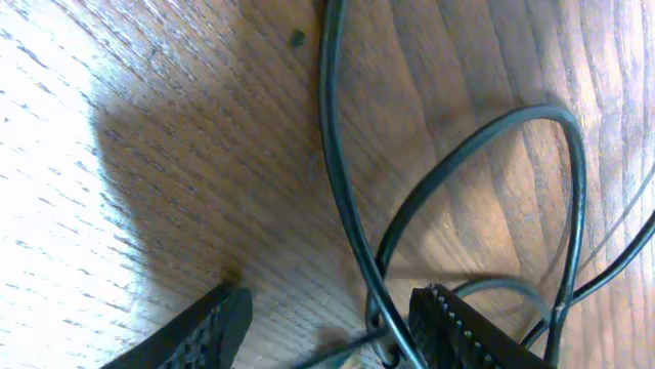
What is the direct line distance between pixel (90, 260) and the bench located at (124, 154), in cm? Tell me briefly.

~2.8 cm

The bench located at (124, 154) — depth, in cm? Tell me briefly.

About 7.1 cm.

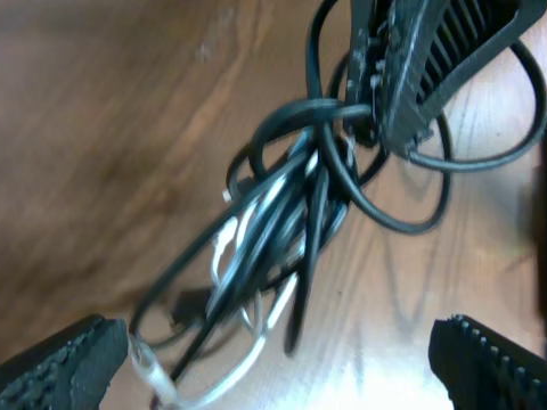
What is the direct line distance between pixel (41, 24) and pixel (484, 344), in cm? Tell me briefly.

~40.7 cm

Pixel (150, 352) — depth, in cm? Tell me briefly.

About 24.8 cm.

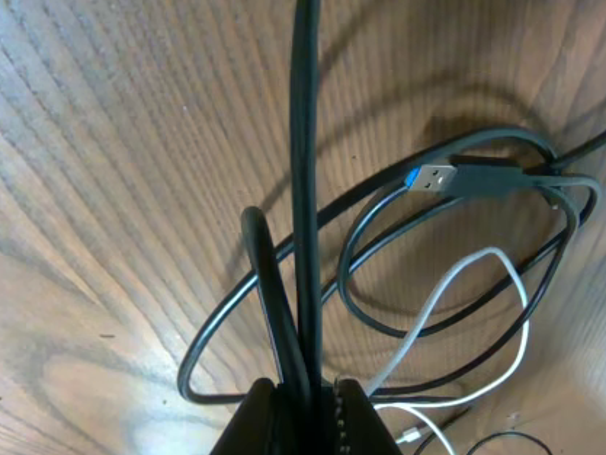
What is the direct line distance between pixel (279, 451) and pixel (138, 287), in cm? Tell me briefly.

~13.9 cm

The blue-tongued plug located at (451, 180) — depth, in cm? Tell me briefly.

About 18.3 cm.

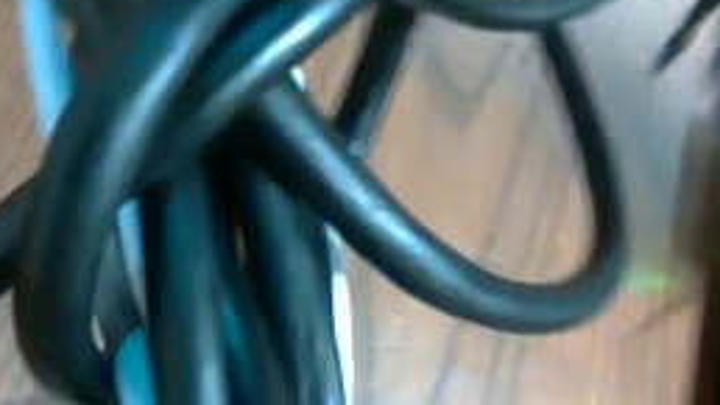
What is the direct line distance between pixel (171, 216) and pixel (266, 361), in cm? Tell me briefly.

~1.3 cm

Pixel (124, 48) — depth, in cm? Tell me briefly.

About 6.2 cm.

